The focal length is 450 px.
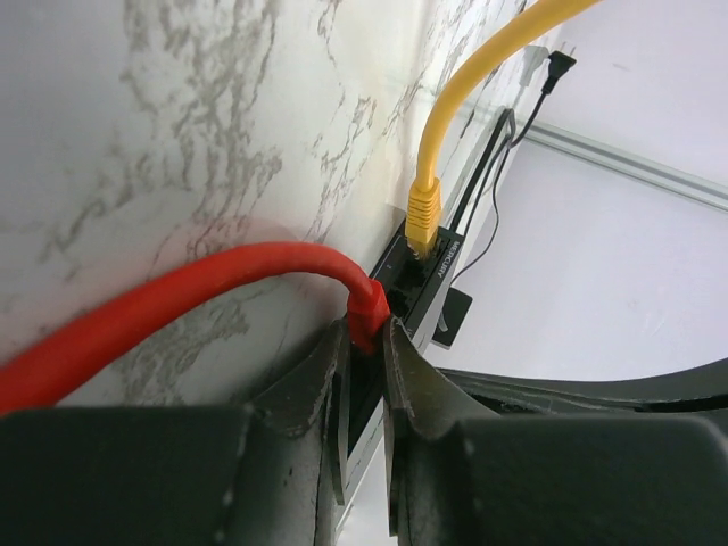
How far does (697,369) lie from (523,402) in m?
0.062

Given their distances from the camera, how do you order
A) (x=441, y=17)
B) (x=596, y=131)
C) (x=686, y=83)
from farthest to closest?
(x=596, y=131) > (x=686, y=83) > (x=441, y=17)

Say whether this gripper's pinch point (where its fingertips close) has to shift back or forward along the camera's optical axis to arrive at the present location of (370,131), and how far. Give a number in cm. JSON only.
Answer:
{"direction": "back", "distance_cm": 4.2}

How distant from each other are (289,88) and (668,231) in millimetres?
817

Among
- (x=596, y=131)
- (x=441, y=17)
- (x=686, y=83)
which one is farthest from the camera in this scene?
(x=596, y=131)

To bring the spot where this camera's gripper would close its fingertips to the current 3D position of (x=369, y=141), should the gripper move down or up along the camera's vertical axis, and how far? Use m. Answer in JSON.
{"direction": "up", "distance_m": 0.051}

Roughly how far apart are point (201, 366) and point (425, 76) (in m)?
0.100

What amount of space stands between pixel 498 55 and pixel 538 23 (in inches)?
0.43

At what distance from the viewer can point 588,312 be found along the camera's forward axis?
28.78 inches

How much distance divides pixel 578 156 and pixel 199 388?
2.638ft

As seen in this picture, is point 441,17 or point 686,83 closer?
point 441,17

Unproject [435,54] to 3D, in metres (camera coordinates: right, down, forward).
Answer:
(0.018, -0.063, 0.127)

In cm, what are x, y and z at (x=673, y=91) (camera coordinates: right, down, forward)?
(37.2, -22.5, 54.0)

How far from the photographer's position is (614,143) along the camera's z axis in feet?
2.345

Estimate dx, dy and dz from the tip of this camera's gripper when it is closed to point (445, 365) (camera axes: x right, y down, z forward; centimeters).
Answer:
(13.1, 13.8, 62.0)

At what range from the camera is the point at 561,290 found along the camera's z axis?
74.3 centimetres

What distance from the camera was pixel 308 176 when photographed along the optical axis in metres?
0.088

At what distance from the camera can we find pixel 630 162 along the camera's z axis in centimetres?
72.4

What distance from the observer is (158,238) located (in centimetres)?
5.7

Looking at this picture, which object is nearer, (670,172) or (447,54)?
(447,54)

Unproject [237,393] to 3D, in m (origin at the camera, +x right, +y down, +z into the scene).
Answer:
(-0.030, 0.027, 0.101)

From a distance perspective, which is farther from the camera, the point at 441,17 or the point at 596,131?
the point at 596,131

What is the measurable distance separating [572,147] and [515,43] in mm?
728

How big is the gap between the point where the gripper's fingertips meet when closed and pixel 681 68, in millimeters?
557

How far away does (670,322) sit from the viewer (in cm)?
70.4

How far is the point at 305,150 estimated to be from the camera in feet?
0.271

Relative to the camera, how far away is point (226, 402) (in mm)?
98
